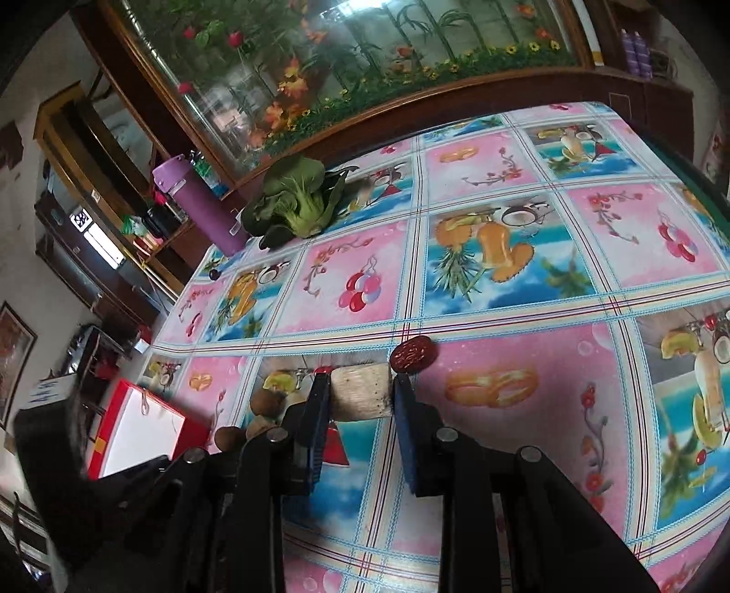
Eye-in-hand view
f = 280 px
Question: At what distance from the camera does point [309, 463] appear? A rough figure will do.
Answer: approximately 7 centimeters

Question: If you measured straight from point [240, 101] to point [371, 275] with a ruler, what would you get? A rough figure will do.
Answer: approximately 132 centimeters

Question: How far away from the viewer does point [310, 547] sit? A rough figure will do.
Answer: approximately 12 centimeters

